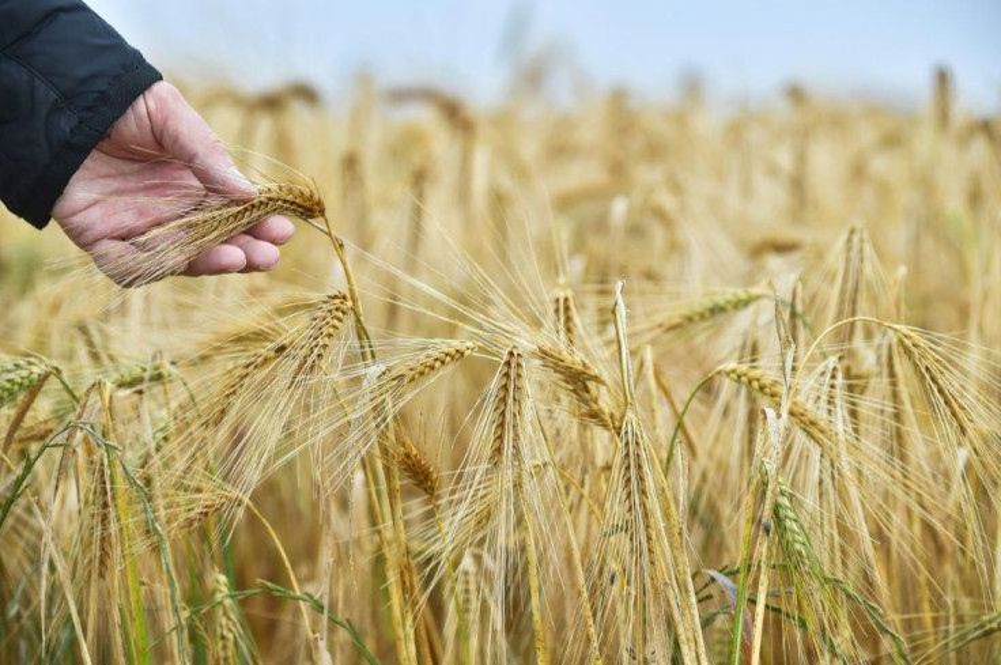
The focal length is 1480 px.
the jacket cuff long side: 12.5 cm
